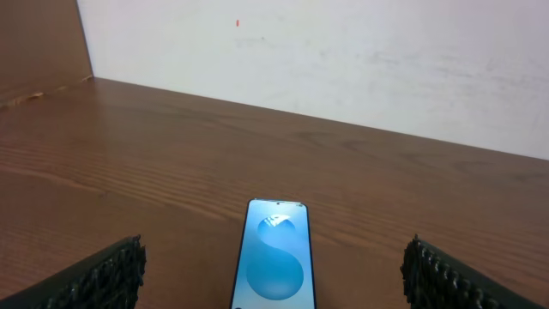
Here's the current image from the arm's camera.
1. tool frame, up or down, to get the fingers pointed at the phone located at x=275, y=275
Down.
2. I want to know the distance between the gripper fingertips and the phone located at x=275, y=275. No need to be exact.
19 cm.
